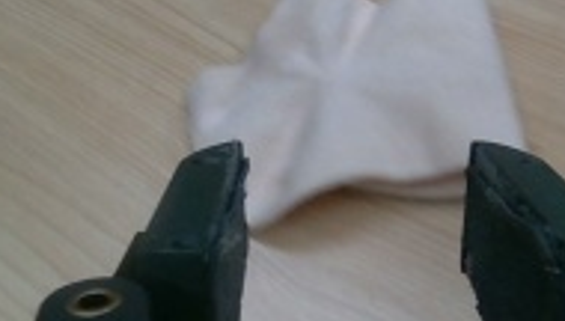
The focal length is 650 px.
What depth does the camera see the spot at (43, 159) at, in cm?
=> Roughly 23 centimetres from the viewpoint.
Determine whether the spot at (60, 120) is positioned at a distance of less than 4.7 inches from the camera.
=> no
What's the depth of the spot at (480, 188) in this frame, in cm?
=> Maybe 9 centimetres.
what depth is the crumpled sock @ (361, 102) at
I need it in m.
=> It's roughly 0.20 metres from the lens.
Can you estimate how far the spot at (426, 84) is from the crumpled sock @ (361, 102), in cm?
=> Best guess: 2 centimetres.
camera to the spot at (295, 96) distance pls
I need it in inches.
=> The spot at (295, 96) sits about 8 inches away.
